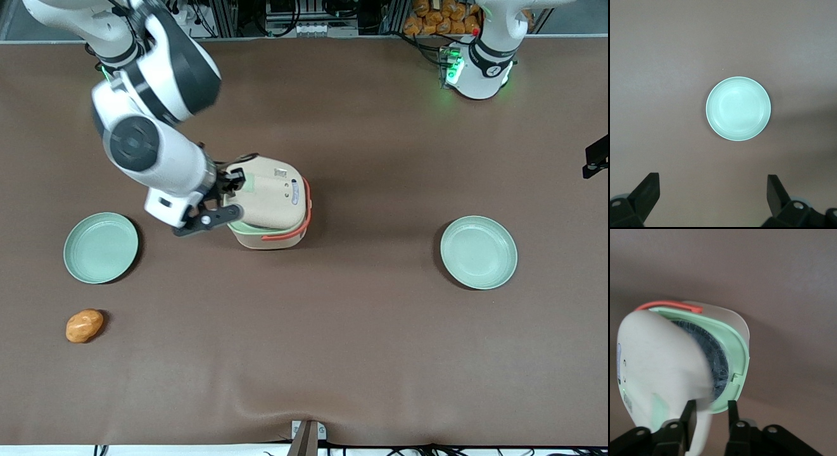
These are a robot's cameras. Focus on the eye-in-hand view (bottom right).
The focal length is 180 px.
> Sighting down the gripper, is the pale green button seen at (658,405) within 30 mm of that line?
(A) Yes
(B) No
B
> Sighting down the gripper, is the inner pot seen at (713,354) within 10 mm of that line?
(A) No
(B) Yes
A
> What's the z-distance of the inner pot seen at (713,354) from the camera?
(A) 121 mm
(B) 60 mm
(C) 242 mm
C
